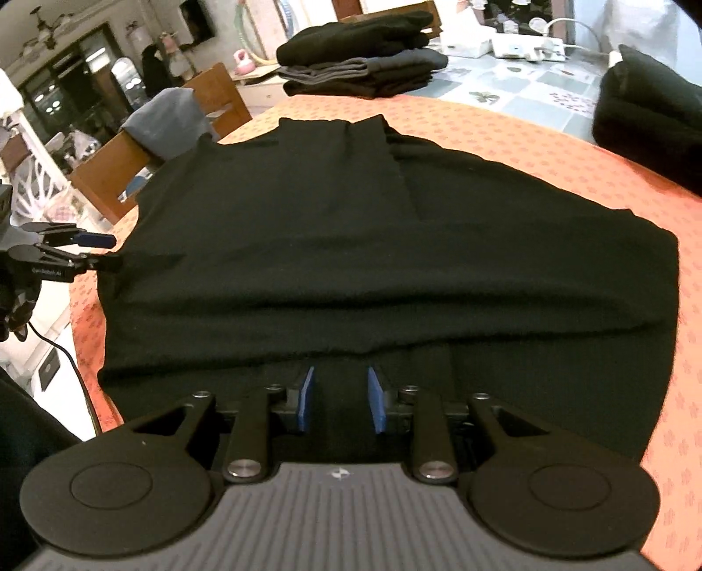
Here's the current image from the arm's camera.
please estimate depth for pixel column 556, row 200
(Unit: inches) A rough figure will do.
Roughly 9 in.
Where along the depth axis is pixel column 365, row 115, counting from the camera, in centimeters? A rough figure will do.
It's about 43 cm away.
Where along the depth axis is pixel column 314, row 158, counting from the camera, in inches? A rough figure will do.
About 14 in from the camera.
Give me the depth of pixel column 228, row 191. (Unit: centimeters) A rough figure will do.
Maybe 38 cm.
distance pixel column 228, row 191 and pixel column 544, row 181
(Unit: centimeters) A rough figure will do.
About 35 cm apart.
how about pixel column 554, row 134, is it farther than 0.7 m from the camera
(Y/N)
N
